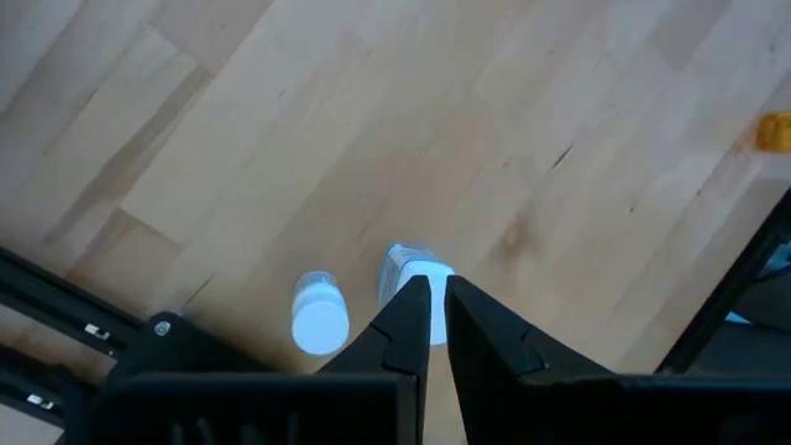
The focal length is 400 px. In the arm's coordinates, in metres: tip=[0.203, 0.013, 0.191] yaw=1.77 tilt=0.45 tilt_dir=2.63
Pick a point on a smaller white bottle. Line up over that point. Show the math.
Smaller white bottle: at (319, 315)
Spot straight below the gripper: (334, 249)
Gap right in the image ≈ -0.018 m
Gap up in the image ≈ -0.033 m
Image right, in the arm's axes = (cos(yaw), sin(yaw)) = (cos(1.77), sin(1.77)) = (-0.198, 0.980)
Image up, in the arm's axes = (-sin(yaw), cos(yaw)) = (-0.980, -0.198)
Move = gap right × image right + gap up × image up = -0.018 × (-0.198, 0.980) + (-0.033) × (-0.980, -0.198) = (0.036, -0.011) m
Target = tip + move = (0.203, 0.013) + (0.036, -0.011) = (0.239, 0.002) m
Length of the move = √(0.036² + (-0.011)²) = 0.038 m
Already lined up (within 0.02 m)? 0.038 ≥ 0.02, so no
